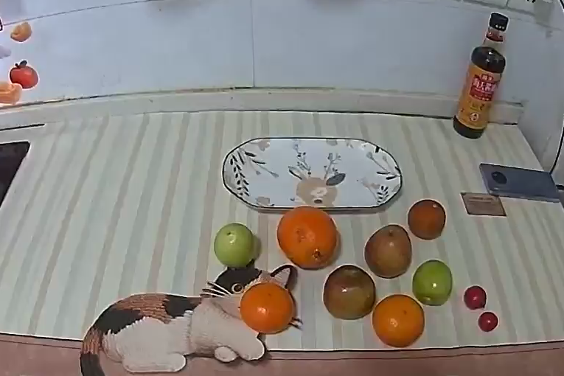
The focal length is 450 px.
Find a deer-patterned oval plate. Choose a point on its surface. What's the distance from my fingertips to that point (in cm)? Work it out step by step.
Where the fingertips would meet: at (237, 365), depth: about 13.1 cm
Deer-patterned oval plate: at (277, 170), depth: about 70.6 cm
Ahead = object depth - fingertip depth = 70.6 - 13.1 = 57.5 cm
Right of the fingertips: about 6.2 cm
Down from the fingertips: about -15.6 cm
Total distance = sqrt(ahead^2 + right^2 + down^2) = sqrt(57.5^2 + 6.2^2 + (-15.6)^2) = 59.9 cm
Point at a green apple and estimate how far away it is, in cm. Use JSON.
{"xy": [433, 276], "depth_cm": 53.4}
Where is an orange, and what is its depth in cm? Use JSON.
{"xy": [396, 317], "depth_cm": 50.1}
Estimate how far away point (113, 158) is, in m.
0.756
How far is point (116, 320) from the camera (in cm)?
56.5
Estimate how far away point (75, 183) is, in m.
0.721
